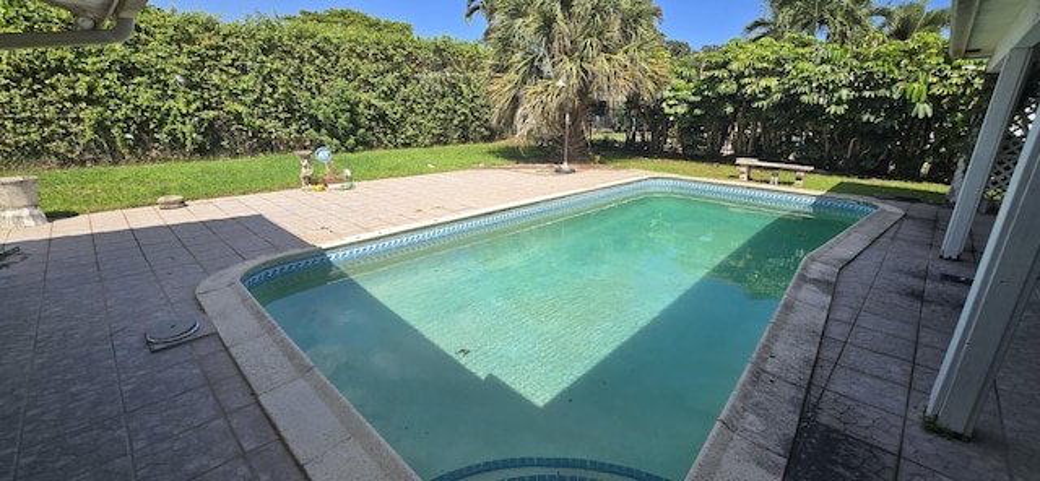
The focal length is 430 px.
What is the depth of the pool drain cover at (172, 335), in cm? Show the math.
Edges: (144, 342), (201, 323)
True size ≈ 44.0 cm
Size in pixels = √((201 − 144)² + (342 − 323)²) = 60 px
Distance from the camera = focal length × true size ÷ size in pixels = 430 × 44.0 ÷ 60 = 315.3 cm
